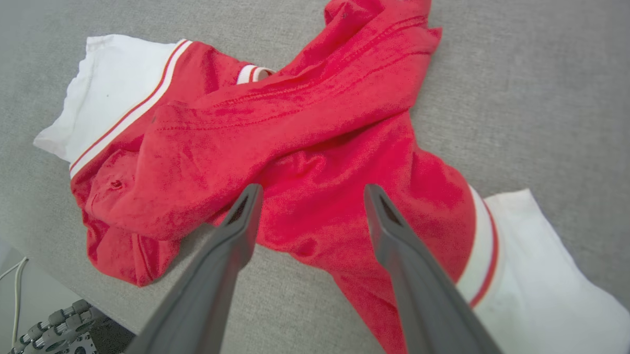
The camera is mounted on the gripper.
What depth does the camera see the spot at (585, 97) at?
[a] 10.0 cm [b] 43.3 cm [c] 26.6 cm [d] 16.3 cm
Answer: d
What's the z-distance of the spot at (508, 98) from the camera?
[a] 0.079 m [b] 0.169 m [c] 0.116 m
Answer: b
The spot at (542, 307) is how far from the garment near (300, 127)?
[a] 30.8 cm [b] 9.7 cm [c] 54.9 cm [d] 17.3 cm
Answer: d
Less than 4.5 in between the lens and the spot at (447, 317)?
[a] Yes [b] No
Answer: a
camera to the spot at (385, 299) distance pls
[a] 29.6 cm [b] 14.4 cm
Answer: b
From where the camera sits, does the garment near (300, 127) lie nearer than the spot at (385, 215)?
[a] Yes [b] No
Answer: b
